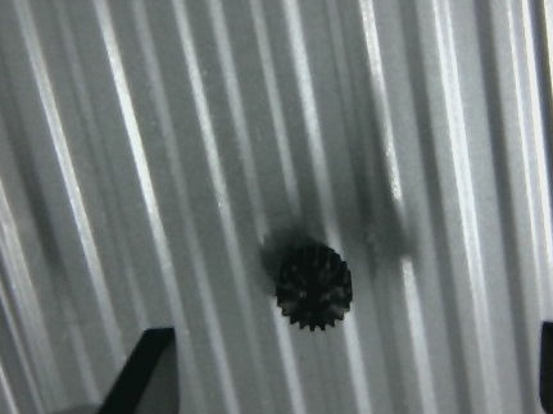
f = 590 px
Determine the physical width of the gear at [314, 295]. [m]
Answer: My estimate is 0.021 metres.
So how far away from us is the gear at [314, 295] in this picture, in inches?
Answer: 6.5 inches, roughly.
